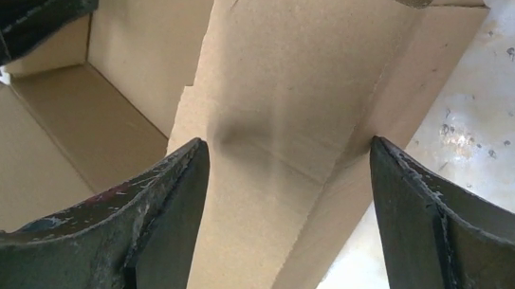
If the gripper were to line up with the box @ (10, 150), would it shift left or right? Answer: left
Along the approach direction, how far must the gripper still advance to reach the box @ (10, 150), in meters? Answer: 0.06
